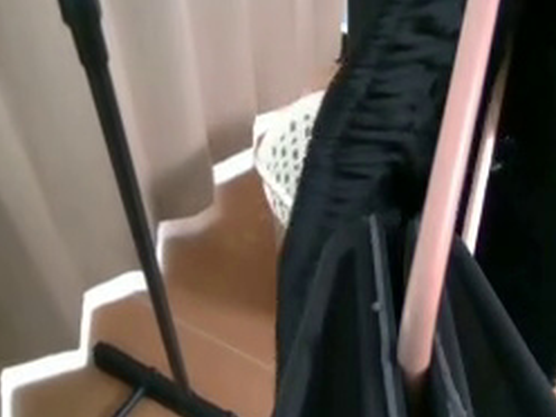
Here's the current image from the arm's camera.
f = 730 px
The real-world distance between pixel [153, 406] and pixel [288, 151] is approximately 0.5 metres.
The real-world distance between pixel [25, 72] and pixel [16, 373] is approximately 0.5 metres.
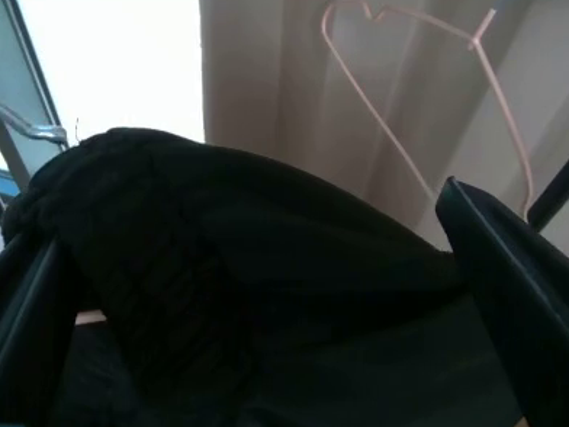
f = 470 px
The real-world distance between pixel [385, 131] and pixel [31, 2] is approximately 0.9 metres.
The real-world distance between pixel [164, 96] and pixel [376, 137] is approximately 0.6 metres.
